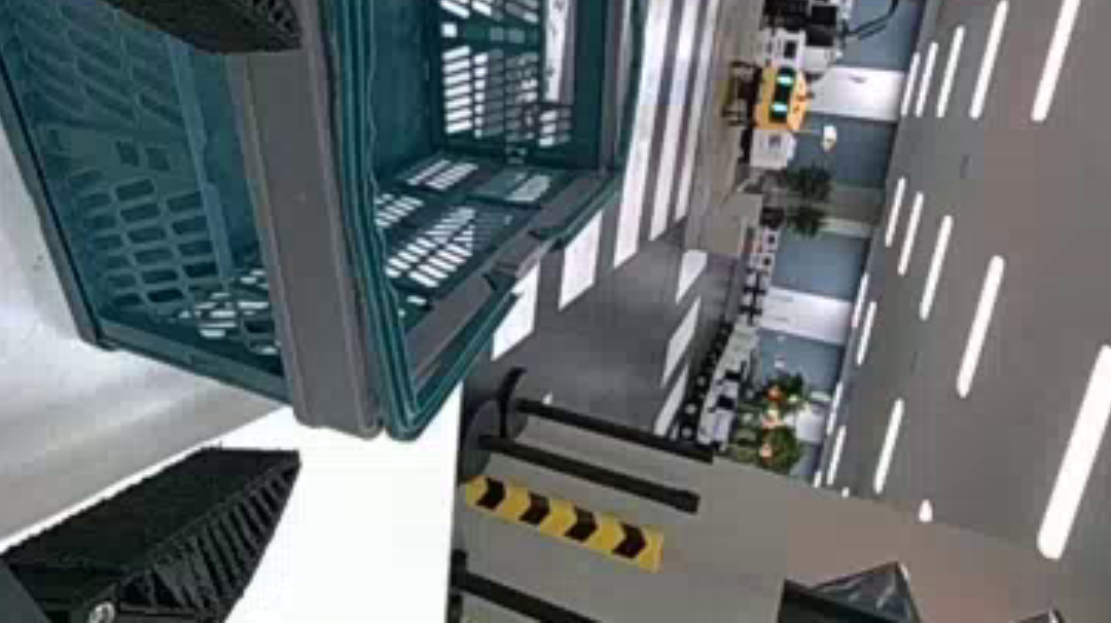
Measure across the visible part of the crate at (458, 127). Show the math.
Real size ≈ 34.1 cm
Edge pixels: (14, 147), (619, 169)
Size in the image = √((619 − 14)² + (169 − 147)²) = 605 px
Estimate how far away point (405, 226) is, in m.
0.40
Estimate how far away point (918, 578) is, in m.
2.41
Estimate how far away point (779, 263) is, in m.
13.57
